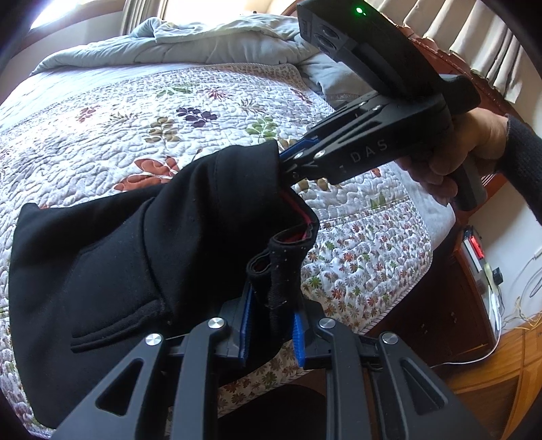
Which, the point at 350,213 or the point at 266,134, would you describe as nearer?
the point at 350,213

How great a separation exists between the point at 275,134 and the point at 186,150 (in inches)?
6.59

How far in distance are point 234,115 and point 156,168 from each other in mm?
204

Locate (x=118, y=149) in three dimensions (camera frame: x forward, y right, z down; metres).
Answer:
(0.226, -0.224, -0.119)

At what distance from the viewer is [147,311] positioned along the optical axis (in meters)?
0.093

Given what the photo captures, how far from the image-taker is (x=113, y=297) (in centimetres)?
9.7

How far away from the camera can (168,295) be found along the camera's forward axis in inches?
3.77

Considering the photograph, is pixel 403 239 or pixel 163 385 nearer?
pixel 163 385

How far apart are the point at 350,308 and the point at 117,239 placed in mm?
240

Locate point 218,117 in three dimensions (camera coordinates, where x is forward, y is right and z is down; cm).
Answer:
(33.7, -9.7, -20.9)

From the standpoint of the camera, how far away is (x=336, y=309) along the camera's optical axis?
0.695 feet

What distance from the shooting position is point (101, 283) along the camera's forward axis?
0.327ft

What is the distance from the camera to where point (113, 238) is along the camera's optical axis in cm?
11.7

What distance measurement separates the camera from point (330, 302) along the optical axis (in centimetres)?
21.5

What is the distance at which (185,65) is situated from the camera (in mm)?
511

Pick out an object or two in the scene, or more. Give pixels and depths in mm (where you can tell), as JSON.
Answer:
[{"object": "wooden nightstand", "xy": [474, 304]}, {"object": "floral quilt", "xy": [135, 112], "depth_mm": 290}, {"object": "crumpled grey duvet", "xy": [190, 40]}]

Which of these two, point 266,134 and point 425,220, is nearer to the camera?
point 266,134

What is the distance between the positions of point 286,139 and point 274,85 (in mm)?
340
